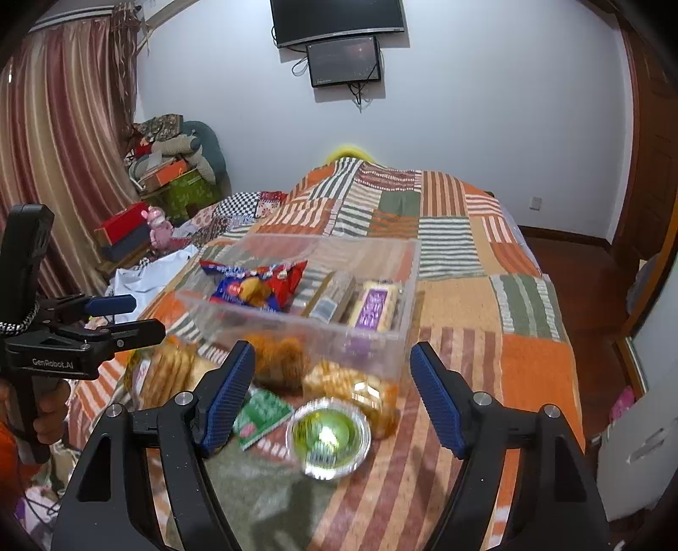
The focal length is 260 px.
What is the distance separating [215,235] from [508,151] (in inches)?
65.97

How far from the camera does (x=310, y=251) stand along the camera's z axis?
35.3 cm

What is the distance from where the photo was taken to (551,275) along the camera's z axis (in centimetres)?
110.7

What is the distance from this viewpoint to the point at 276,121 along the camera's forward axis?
1.402m

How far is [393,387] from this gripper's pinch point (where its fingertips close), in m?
0.077

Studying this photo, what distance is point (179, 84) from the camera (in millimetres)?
1269

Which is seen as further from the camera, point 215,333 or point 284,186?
point 284,186

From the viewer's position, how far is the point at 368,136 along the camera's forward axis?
1.363 meters

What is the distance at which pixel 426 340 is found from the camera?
25.3 centimetres

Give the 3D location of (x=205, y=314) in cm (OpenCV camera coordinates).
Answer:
(-13.4, 3.5, 25.7)

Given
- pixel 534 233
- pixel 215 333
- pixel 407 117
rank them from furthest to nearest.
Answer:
1. pixel 534 233
2. pixel 407 117
3. pixel 215 333

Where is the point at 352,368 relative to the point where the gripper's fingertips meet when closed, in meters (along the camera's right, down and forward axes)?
(0.017, 0.035, 0.079)

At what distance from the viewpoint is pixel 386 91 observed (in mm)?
1158

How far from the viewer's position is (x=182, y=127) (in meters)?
1.421

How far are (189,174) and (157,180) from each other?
9.42 inches

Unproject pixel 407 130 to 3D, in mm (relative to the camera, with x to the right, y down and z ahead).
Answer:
(436, -870, 1282)

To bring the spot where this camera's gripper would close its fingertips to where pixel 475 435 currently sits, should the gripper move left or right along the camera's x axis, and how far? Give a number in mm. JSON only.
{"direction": "right", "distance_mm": 42}

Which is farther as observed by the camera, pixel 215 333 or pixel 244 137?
pixel 244 137

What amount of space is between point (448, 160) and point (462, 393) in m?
1.604

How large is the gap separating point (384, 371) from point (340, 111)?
1525 millimetres

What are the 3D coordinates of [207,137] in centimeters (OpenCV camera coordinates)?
(-84.4, -98.7, 145.3)

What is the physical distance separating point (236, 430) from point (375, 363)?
13.0 cm

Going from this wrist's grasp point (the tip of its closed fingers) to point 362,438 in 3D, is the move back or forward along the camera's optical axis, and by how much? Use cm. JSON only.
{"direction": "forward", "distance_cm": 2.2}

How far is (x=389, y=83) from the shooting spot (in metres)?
1.122

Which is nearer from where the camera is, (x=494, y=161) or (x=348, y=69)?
(x=348, y=69)

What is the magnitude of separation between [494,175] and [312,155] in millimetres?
1156

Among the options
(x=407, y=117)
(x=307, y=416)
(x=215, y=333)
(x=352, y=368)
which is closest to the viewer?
(x=307, y=416)
